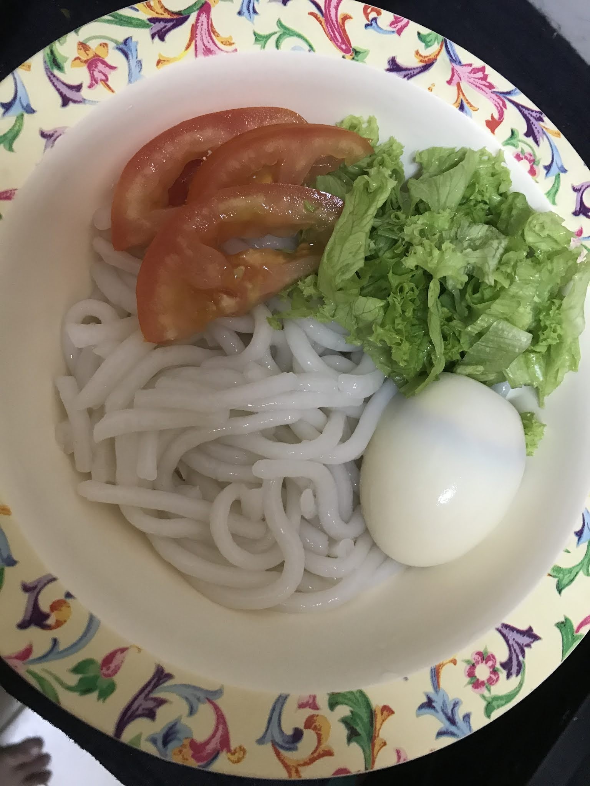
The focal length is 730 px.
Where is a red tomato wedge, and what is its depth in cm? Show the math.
Position in the image: (219, 275)
Edges: (138, 309), (334, 197)
Size in pixels = √((334 - 138)² + (309 - 197)²) = 226 px
True size ≈ 6.4 cm
Distance from the camera = focal length · true size / size in pixels = 730 · 6.4 / 226 = 20.7 cm
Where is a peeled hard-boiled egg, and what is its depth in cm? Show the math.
Position in the image: (440, 471)
Edges: (393, 557), (488, 387)
Size in pixels = √((488 - 393)² + (557 - 387)²) = 195 px
True size ≈ 5.5 cm
Distance from the camera = focal length · true size / size in pixels = 730 · 5.5 / 195 = 20.6 cm
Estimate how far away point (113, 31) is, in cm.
19.9
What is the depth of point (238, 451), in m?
0.225
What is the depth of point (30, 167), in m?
0.190
